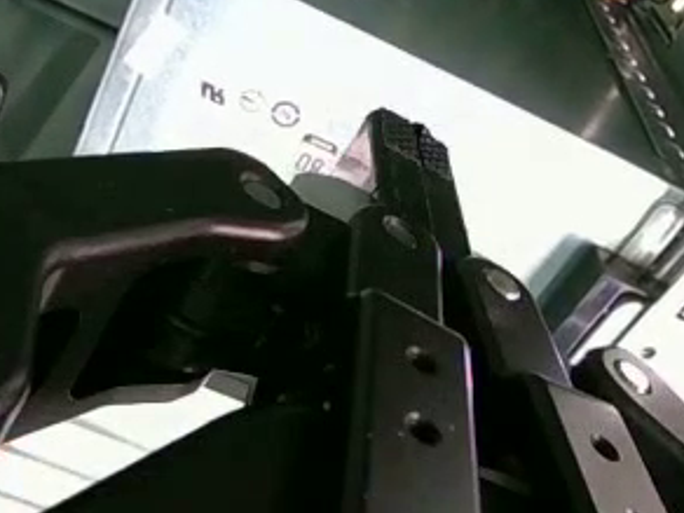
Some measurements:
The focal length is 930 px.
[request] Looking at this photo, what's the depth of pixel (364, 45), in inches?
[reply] 7.9in
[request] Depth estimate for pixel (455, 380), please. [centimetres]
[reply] 9.4cm
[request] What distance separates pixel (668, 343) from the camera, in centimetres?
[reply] 22.5cm
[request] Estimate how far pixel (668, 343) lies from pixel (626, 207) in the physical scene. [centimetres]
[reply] 3.5cm
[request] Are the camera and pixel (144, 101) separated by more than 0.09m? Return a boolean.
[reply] true
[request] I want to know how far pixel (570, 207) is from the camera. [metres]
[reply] 0.221m
